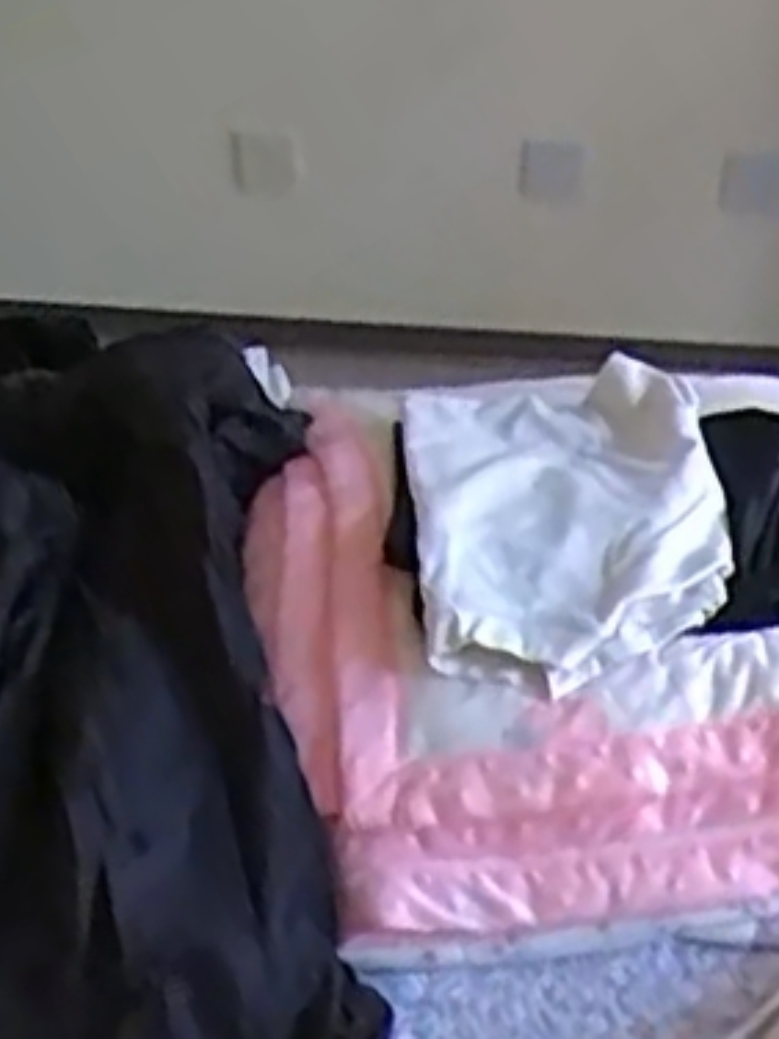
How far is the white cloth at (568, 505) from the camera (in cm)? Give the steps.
Edges: (557, 389), (557, 697)
Physical size ≈ 19.9 cm
Size in pixels = 697 − 389 = 308 px
Focal length ≈ 1570 px
Depth = focal length × physical size ÷ size in pixels = 1570 × 19.9 ÷ 308 = 101.4 cm
